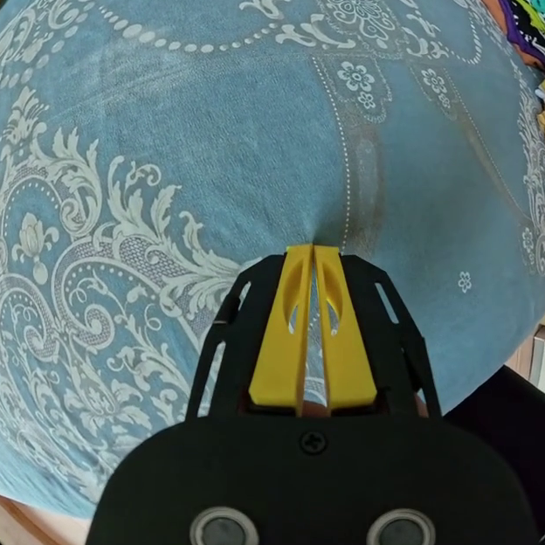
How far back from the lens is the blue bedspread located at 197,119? The blue bedspread located at 197,119 appears at a camera distance of 24.0 cm.
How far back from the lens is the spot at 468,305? The spot at 468,305 appears at a camera distance of 31.6 cm.
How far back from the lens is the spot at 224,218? The spot at 224,218 appears at a camera distance of 25.6 cm.
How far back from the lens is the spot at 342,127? The spot at 342,127 appears at a camera distance of 26.3 cm.
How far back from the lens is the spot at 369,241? The spot at 369,241 appears at a camera distance of 28.0 cm.
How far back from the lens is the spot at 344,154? The spot at 344,154 appears at a camera distance of 26.7 cm.
